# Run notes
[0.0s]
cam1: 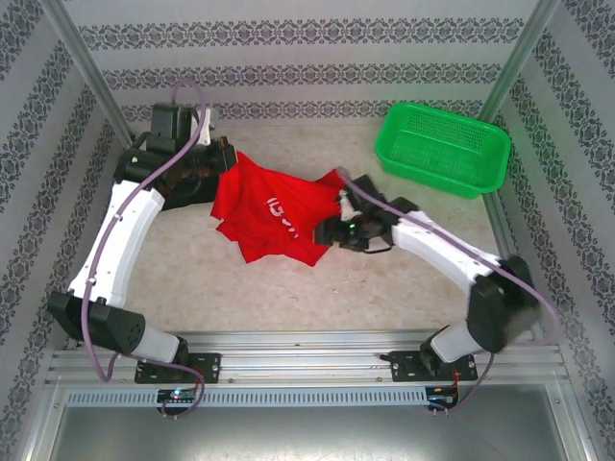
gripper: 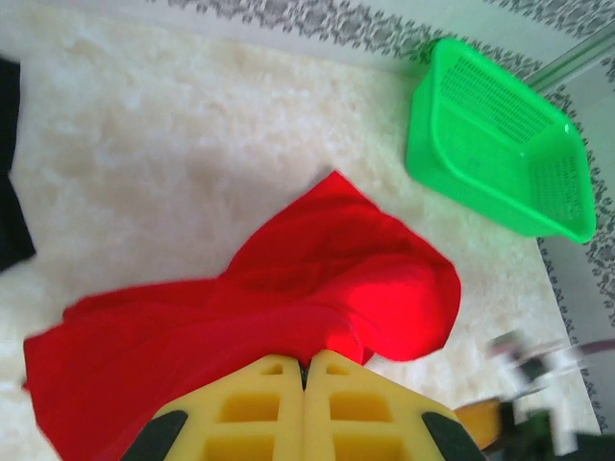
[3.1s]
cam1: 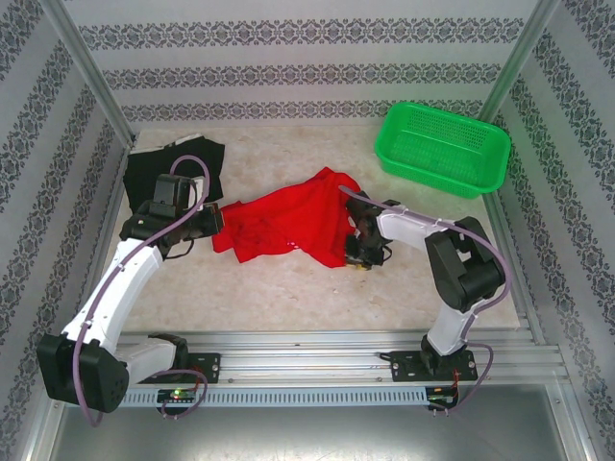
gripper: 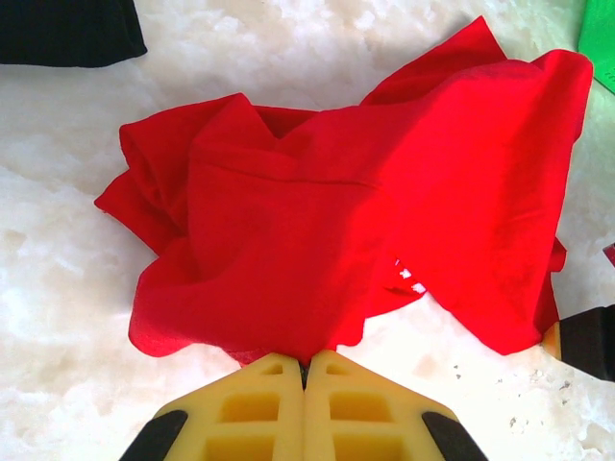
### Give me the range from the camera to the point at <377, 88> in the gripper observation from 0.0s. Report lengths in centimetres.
Estimated at 63.5 cm.

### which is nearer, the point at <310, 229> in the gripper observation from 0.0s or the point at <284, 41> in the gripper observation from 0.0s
Going with the point at <310, 229> in the gripper observation from 0.0s.

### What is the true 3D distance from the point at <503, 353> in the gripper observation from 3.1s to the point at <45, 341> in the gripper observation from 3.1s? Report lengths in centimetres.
36.6 cm or so.

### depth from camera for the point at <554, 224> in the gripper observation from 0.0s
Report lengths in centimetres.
The depth is 58.1 cm.

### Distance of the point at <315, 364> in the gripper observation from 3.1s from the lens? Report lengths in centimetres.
Depth: 8.3 cm.

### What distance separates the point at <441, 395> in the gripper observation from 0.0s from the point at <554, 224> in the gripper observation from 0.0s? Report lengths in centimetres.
About 31.9 cm.

